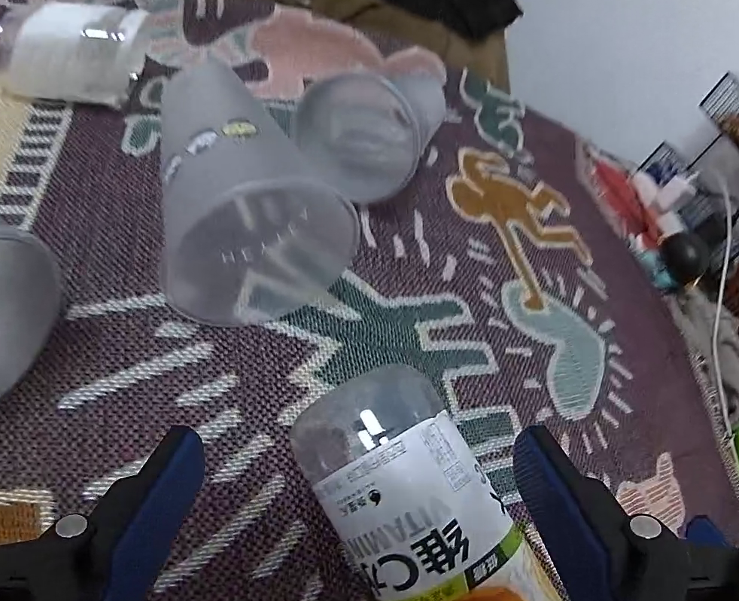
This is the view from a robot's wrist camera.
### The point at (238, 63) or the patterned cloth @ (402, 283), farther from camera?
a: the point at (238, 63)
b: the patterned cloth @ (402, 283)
a

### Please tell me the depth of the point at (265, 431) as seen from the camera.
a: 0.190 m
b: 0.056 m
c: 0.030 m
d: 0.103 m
a

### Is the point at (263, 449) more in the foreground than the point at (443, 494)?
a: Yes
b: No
b

